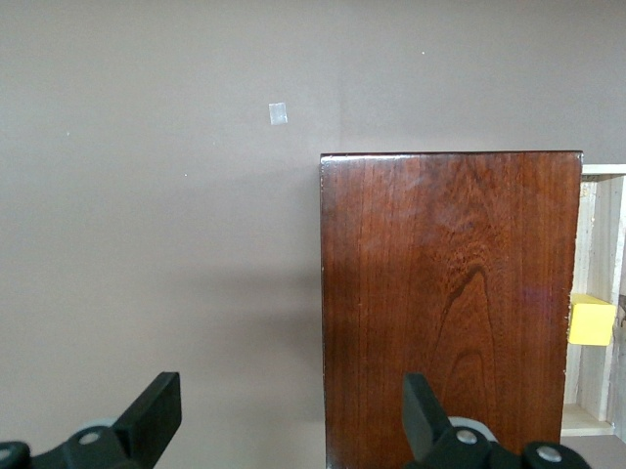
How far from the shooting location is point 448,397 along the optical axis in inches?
15.75

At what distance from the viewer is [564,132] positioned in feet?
1.846

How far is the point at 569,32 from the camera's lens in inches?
21.31

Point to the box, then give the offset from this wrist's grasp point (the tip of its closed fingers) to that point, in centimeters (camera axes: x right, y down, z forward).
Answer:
(451,304), offset (14.8, 0.4, 22.0)

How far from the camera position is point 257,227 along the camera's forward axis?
0.578m

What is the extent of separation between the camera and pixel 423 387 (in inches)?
5.25

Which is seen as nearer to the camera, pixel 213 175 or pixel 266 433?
pixel 213 175

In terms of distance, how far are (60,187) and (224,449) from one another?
0.496 meters

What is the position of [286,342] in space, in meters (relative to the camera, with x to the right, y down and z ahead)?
(-0.048, 0.166, 0.605)

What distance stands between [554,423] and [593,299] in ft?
0.504

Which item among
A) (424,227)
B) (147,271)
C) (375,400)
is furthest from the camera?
(147,271)

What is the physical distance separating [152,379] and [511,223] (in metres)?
0.573

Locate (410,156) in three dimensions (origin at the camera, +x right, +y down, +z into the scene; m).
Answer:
(0.090, -0.079, 0.363)

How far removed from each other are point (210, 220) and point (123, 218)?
133 mm

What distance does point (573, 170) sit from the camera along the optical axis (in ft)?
1.205

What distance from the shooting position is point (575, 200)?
14.62 inches

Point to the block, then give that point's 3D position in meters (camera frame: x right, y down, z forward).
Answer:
(592, 320), at (0.317, 0.094, 0.431)

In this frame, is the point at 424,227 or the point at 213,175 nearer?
the point at 424,227

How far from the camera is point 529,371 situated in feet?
1.302
